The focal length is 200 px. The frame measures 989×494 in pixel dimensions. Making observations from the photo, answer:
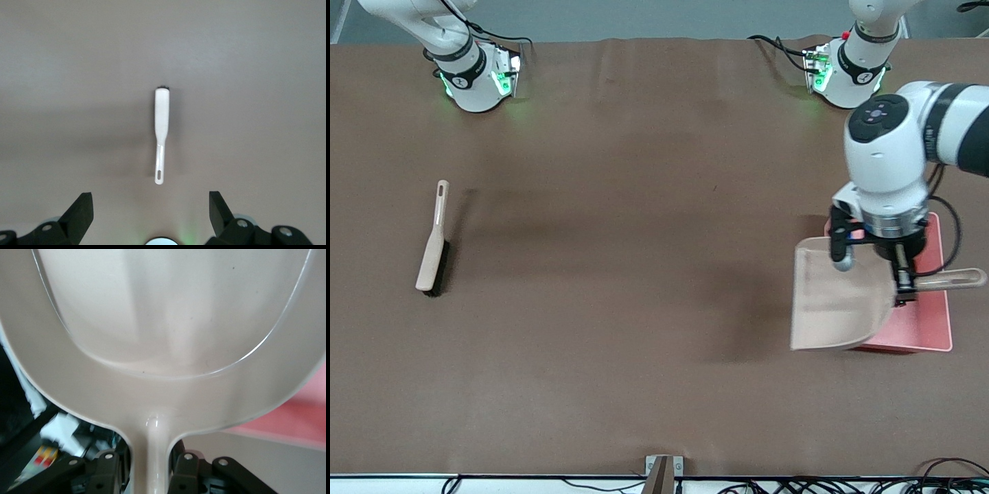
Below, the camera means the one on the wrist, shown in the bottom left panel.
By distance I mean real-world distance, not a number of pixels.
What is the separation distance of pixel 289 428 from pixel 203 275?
1.197 ft

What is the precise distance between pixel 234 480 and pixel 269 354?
0.105m

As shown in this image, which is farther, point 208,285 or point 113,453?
point 208,285

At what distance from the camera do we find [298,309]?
147 mm

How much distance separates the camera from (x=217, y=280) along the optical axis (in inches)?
6.27

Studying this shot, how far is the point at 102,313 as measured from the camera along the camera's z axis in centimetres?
17.7

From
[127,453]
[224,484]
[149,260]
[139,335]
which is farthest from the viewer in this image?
[139,335]

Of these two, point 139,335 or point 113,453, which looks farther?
point 139,335

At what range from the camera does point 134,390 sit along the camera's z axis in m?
0.178

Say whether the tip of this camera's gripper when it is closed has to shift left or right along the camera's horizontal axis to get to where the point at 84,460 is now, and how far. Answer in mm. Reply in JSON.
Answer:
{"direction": "left", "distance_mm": 36}

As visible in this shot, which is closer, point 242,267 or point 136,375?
point 242,267

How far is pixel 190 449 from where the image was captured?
52.7cm

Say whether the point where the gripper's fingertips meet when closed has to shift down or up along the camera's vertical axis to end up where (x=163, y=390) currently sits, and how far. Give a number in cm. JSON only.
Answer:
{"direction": "up", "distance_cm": 4.7}

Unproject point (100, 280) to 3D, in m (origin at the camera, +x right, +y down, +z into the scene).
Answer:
(-0.055, -0.079, 0.167)

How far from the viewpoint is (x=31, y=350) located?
144 mm

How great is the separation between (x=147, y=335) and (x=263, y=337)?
0.102 meters

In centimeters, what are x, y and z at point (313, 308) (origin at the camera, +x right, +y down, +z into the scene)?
(10.3, -4.5, 13.6)

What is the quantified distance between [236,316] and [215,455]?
42.3 centimetres

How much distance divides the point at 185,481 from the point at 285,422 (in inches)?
15.52

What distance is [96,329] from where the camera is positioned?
0.183 metres

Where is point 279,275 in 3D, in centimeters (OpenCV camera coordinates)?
(8.8, -7.6, 15.0)

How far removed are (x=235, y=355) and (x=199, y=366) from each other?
33 mm

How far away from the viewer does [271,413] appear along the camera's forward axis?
0.421m

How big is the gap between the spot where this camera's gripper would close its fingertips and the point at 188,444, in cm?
39.9

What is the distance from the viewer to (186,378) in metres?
0.187

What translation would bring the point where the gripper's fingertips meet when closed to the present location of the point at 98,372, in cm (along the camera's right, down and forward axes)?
(-5.0, -6.4, 1.6)

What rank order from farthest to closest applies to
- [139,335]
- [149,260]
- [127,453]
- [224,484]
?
[139,335] → [149,260] → [127,453] → [224,484]
